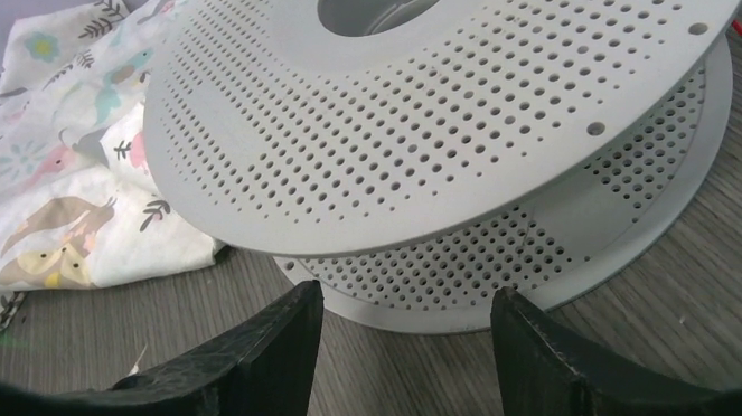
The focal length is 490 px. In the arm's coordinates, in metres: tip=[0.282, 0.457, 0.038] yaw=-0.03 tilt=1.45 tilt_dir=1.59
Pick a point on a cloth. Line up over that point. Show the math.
Cloth: at (62, 221)
Where the gripper would land: (403, 297)
Gap right in the image: about -0.189 m
Gap up in the image: about 0.075 m
Image right, in the arm's axes = (cos(yaw), sin(yaw)) = (cos(-0.03), sin(-0.03)) = (1.000, -0.030)
Image up, in the arm's axes = (-sin(yaw), cos(yaw)) = (0.030, 1.000)
Move = gap right * image right + gap up * image up = -0.189 * (1.000, -0.030) + 0.075 * (0.030, 1.000) = (-0.187, 0.081) m
New position = tip + move = (0.282, 0.457) + (-0.187, 0.081) = (0.095, 0.538) m
Distance to move = sqrt((-0.187)^2 + 0.081^2) = 0.204 m
Lined up before the move (within 0.02 m)? 0.204 >= 0.02, so no
